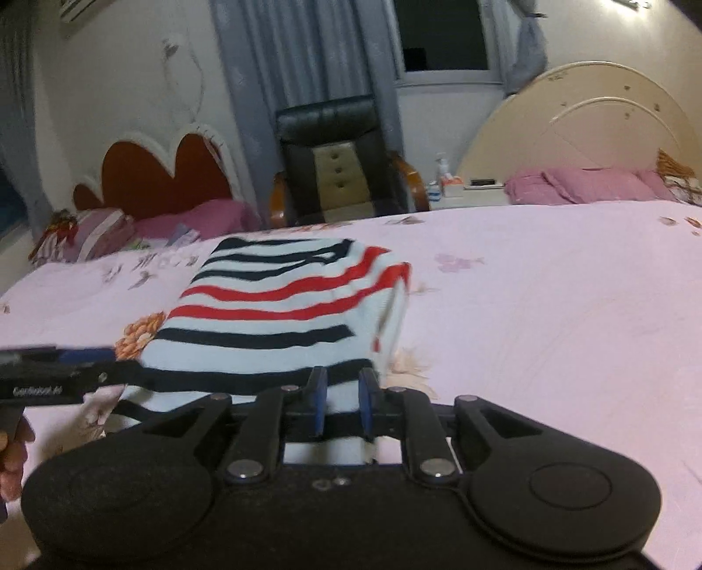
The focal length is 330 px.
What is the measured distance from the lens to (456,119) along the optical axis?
1.37 metres

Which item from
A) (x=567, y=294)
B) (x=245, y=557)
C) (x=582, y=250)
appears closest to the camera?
(x=245, y=557)

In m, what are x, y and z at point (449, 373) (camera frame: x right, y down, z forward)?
(0.079, 0.056, 0.231)

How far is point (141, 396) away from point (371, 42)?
1505mm

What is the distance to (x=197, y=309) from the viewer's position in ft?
0.95

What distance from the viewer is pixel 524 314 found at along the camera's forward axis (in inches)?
10.24

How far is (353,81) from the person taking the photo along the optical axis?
4.014ft

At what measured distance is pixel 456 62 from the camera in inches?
48.84

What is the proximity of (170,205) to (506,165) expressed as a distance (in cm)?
186.7

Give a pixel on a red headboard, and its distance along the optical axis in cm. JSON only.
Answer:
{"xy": [166, 175], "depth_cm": 158.4}

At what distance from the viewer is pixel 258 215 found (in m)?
1.71

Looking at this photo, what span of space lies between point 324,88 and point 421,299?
1.36 metres

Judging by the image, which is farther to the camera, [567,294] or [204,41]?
[204,41]

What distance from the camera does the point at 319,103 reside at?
122.0 centimetres

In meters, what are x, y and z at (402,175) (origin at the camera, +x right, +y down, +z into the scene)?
(0.219, -0.463, 1.153)

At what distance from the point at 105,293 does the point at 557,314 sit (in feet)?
2.01

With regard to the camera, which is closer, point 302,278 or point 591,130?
point 302,278

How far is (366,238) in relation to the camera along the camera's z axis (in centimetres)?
41.1
